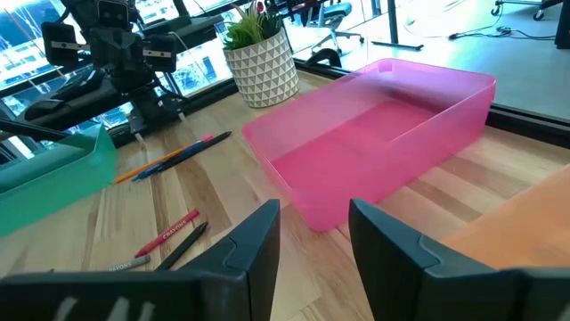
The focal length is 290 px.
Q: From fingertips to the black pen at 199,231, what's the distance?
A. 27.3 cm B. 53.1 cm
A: A
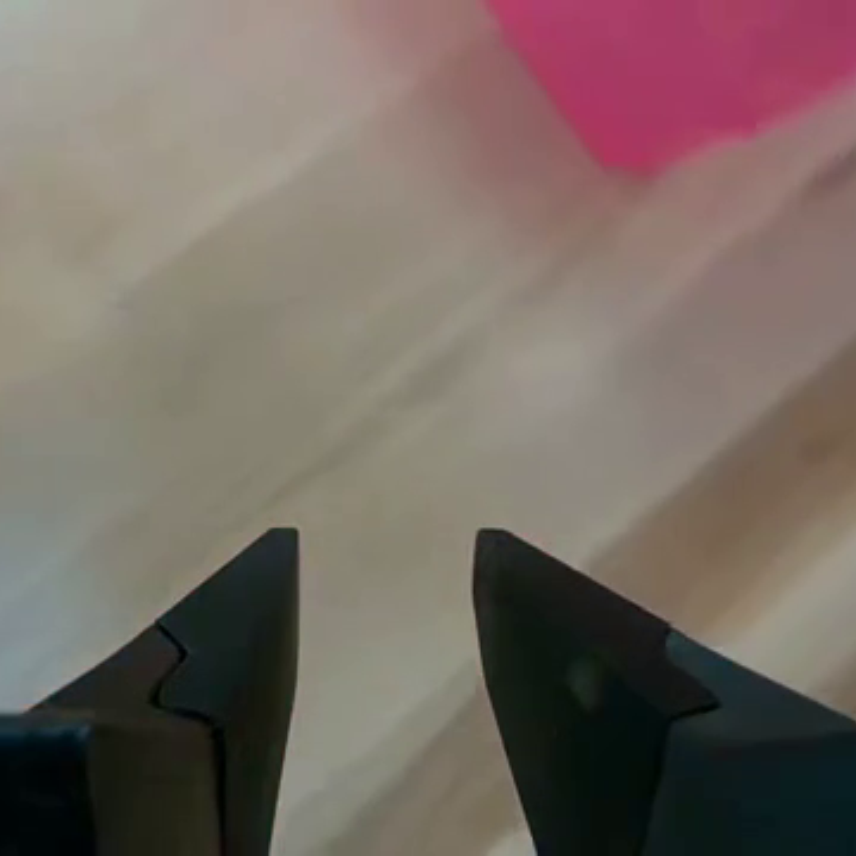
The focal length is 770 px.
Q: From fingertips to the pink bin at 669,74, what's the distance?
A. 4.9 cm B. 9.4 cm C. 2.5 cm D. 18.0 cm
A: D
